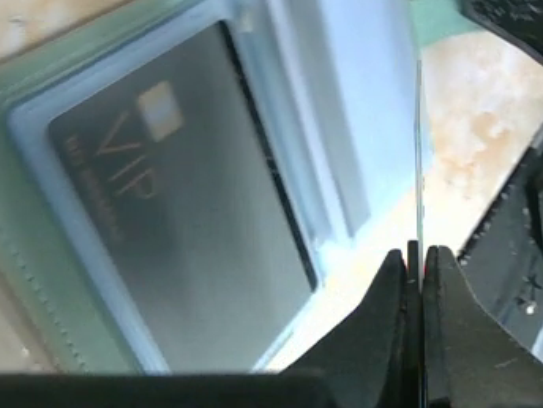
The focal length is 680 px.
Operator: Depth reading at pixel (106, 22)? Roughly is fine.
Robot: 152 millimeters.
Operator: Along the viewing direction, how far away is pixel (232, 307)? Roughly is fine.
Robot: 181 millimeters.
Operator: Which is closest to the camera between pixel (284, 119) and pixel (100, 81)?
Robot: Pixel (100, 81).
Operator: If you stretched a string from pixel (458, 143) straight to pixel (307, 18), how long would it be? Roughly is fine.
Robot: 129 millimeters.
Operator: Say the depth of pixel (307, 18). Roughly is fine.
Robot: 191 millimeters.
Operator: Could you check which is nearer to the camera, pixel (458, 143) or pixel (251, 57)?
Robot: Pixel (251, 57).
